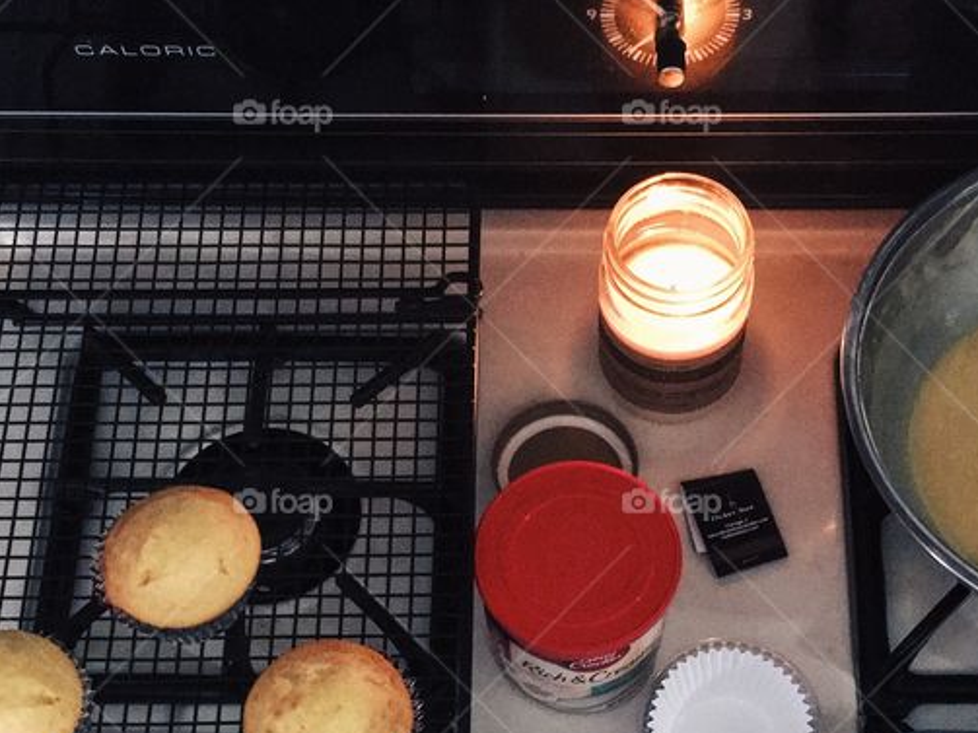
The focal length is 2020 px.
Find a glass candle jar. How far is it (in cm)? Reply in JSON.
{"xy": [675, 292], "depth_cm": 84.4}
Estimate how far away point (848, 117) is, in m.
0.87
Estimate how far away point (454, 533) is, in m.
0.85
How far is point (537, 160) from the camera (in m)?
0.90
